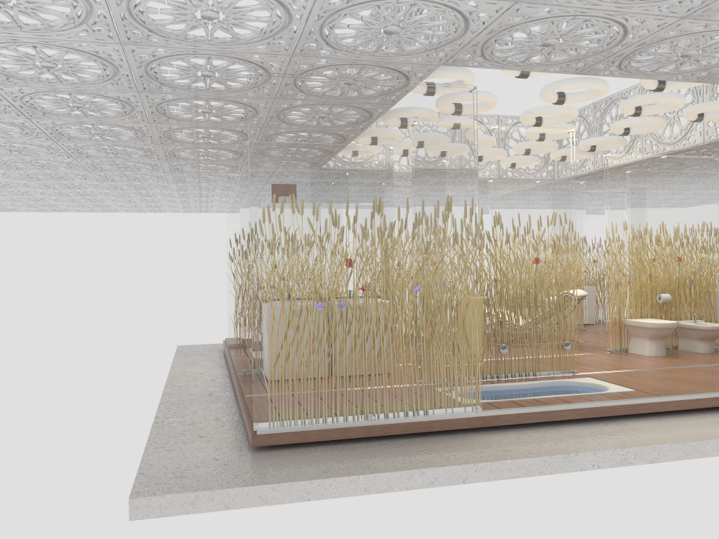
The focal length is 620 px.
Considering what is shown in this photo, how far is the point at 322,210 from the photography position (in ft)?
15.2

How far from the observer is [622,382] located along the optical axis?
20.0 feet

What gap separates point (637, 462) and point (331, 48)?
3768 mm

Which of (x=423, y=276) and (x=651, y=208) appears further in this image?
(x=651, y=208)

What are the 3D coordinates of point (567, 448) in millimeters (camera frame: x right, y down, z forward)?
(1515, 1301, 4533)

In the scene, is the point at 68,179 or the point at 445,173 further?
the point at 68,179

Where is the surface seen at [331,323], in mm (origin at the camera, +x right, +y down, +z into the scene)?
(-208, 407, 4662)

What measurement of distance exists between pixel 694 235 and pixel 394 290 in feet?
18.6

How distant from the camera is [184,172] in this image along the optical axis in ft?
34.0

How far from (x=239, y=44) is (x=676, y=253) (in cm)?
659

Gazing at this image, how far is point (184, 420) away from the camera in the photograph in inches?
219

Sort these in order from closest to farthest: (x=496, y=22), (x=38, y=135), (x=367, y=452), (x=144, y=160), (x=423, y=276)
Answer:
(x=496, y=22), (x=367, y=452), (x=423, y=276), (x=38, y=135), (x=144, y=160)

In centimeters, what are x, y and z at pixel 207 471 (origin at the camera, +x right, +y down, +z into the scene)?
(-101, 135, 414)

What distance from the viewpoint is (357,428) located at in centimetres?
473

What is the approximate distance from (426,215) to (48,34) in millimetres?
2945

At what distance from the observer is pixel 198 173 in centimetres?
1045

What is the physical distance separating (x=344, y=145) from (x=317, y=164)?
26 cm

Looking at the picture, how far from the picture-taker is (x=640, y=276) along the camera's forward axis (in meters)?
8.23

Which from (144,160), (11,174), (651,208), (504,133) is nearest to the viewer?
(504,133)

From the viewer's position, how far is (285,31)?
4247 millimetres

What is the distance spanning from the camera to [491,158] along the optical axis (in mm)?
6347

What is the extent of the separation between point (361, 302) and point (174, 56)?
2.33 m

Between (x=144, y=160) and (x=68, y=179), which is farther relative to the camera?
(x=68, y=179)
